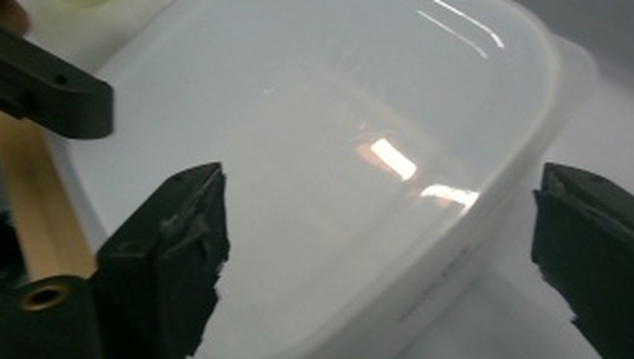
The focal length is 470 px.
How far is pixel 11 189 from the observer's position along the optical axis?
10.09 inches

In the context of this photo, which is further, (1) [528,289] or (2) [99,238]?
(2) [99,238]

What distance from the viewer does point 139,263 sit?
0.222ft

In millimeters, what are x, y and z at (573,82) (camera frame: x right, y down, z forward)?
(94, -35, 163)

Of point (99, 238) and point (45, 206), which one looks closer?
point (99, 238)

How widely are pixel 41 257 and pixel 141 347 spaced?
183 mm

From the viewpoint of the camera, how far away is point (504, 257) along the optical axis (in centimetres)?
14.7

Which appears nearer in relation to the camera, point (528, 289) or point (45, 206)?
point (528, 289)

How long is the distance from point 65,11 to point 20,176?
12.5cm

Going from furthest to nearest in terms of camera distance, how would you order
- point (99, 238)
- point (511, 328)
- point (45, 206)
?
1. point (45, 206)
2. point (99, 238)
3. point (511, 328)

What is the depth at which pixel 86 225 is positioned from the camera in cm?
22.1

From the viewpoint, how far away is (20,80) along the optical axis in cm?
12.8

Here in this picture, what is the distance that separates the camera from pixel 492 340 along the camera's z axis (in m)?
0.139

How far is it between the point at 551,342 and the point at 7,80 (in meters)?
0.170

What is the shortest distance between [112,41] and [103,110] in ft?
0.562

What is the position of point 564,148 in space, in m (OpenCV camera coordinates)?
(0.085, -0.011, 0.154)

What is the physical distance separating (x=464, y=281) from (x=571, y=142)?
0.199ft

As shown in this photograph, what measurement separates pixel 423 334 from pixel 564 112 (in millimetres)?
91

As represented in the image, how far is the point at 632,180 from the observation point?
0.142m

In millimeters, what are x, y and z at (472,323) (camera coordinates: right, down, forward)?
(49, 45, 143)

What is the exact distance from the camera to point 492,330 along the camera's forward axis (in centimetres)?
14.0

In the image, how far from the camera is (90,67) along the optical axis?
0.276m

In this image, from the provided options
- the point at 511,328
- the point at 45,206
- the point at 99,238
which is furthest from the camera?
the point at 45,206
